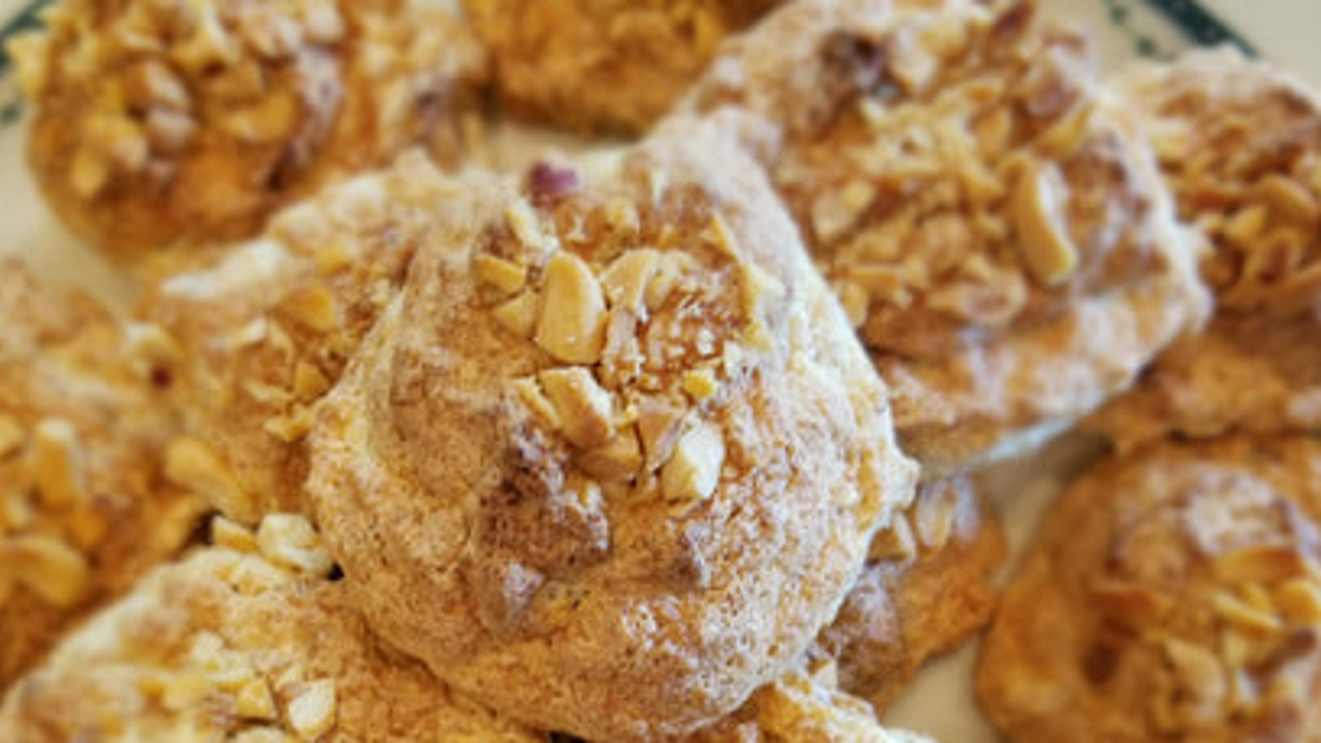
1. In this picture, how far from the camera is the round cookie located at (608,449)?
22.5 centimeters.
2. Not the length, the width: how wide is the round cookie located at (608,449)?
6.3 centimeters.
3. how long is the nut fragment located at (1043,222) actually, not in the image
1.5 centimeters.
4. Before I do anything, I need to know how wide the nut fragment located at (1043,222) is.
0.6 centimeters.
